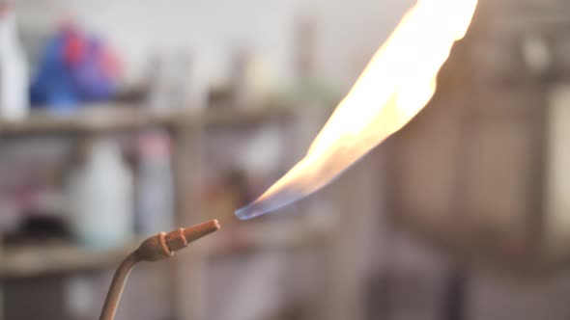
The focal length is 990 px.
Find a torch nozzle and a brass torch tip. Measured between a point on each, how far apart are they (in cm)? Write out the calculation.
Torch nozzle: pixel (174, 241), depth ≈ 64.6 cm
Brass torch tip: pixel (189, 234), depth ≈ 63.8 cm
Difference across the image ≈ 1.2 cm
Depth difference = 64.6 - 63.8 = 0.8 cm
Distance = √(difference across the image² + depth difference²) = √(1.2² + 0.8²) = 1.4 cm
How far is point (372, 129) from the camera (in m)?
0.704
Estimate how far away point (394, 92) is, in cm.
72.9
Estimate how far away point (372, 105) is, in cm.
72.5
